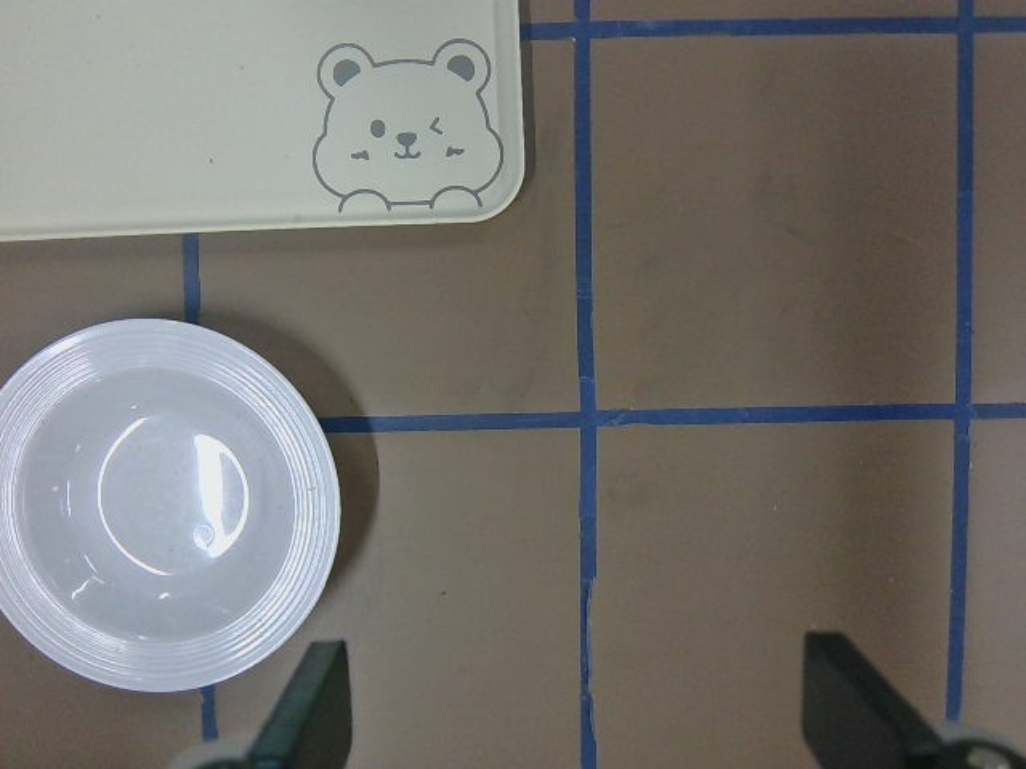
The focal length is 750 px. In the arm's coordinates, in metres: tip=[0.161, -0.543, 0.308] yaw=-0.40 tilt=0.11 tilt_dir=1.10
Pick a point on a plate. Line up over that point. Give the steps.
Plate: pixel (172, 519)
Going straight down, the gripper lands at: (534, 476)
Gap right in the image ≈ -0.228 m
Gap up in the image ≈ -0.023 m
Image right, in the arm's axes = (cos(yaw), sin(yaw)) = (cos(-0.40), sin(-0.40)) = (0.921, -0.389)
Image up, in the arm's axes = (-sin(yaw), cos(yaw)) = (0.389, 0.921)
Move = gap right × image right + gap up × image up = -0.228 × (0.921, -0.389) + (-0.023) × (0.389, 0.921) = (-0.219, 0.068) m
Goal = tip + move = (0.161, -0.543) + (-0.219, 0.068) = (-0.058, -0.475) m
Length of the move = √((-0.219)² + 0.068²) = 0.229 m
Lined up before the move (within 0.02 m)? 0.229 ≥ 0.02, so no
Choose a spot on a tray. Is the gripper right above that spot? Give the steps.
Tray: pixel (189, 116)
Going straight down, the gripper lands at: (534, 476)
Gap right in the image ≈ -0.206 m
Gap up in the image ≈ 0.227 m
Image right, in the arm's axes = (cos(yaw), sin(yaw)) = (cos(-0.40), sin(-0.40)) = (0.921, -0.389)
Image up, in the arm's axes = (-sin(yaw), cos(yaw)) = (0.389, 0.921)
Move = gap right × image right + gap up × image up = -0.206 × (0.921, -0.389) + 0.227 × (0.389, 0.921) = (-0.101, 0.289) m
Goal = tip + move = (0.161, -0.543) + (-0.101, 0.289) = (0.060, -0.254) m
Length of the move = √((-0.101)² + 0.289²) = 0.306 m
Lined up (within 0.02 m)? 0.306 ≥ 0.02, so no
